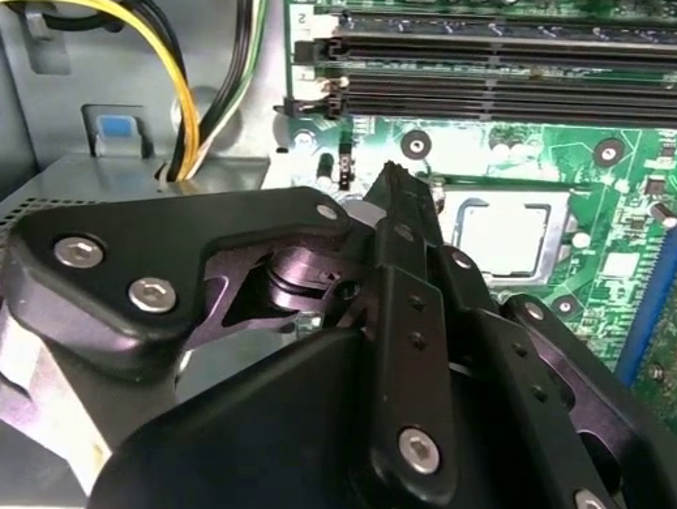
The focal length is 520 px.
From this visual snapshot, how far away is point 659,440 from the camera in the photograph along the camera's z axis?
0.094 metres

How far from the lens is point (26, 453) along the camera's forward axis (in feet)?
0.316

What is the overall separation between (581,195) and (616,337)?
83 millimetres

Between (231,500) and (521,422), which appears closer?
(231,500)

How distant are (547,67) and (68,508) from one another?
0.601 ft

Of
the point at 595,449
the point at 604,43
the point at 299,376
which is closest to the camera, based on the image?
the point at 299,376

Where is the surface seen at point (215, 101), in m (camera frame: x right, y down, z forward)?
(-0.043, -0.054, 0.183)

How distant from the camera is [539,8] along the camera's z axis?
0.168 m

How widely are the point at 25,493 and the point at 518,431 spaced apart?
8.2 centimetres

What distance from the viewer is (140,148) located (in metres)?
0.213

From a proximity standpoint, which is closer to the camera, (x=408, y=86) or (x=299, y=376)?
(x=299, y=376)

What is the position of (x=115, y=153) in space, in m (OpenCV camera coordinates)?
(-0.092, -0.042, 0.215)

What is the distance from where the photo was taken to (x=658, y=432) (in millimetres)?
97

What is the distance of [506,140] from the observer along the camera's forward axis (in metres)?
0.195

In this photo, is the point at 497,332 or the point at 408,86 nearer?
the point at 497,332

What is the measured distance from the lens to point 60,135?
0.213 metres

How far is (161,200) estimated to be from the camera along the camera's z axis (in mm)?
93

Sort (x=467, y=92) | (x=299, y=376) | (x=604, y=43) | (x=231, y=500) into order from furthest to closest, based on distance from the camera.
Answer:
1. (x=467, y=92)
2. (x=604, y=43)
3. (x=299, y=376)
4. (x=231, y=500)

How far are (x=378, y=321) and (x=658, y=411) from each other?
19.7cm

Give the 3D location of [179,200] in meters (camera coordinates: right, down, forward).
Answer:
(-0.029, -0.010, 0.095)

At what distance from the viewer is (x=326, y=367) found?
3.23 inches

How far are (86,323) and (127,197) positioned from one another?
5.02 inches

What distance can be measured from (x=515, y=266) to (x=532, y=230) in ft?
0.062
